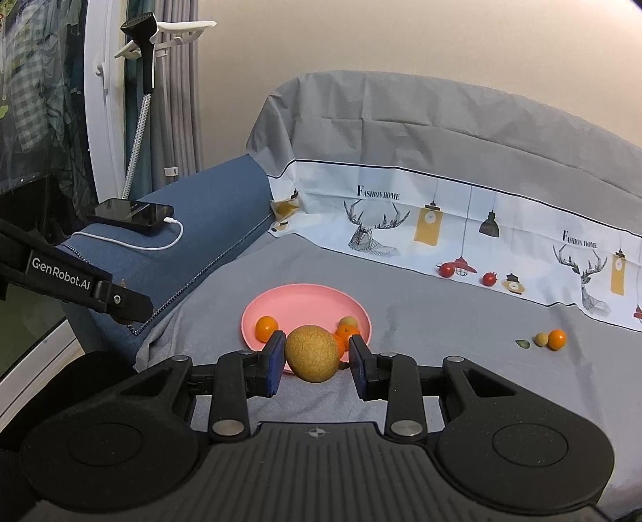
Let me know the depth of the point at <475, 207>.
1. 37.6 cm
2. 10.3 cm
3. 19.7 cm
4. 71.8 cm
4.
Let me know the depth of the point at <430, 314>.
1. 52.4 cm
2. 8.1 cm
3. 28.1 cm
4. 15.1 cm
1.
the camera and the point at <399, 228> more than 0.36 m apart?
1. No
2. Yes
2.
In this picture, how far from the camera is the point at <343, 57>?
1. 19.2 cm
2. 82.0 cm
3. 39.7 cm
2.
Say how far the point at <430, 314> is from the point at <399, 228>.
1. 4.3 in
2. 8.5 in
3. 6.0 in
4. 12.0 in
4.
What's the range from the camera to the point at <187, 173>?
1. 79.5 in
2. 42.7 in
2.
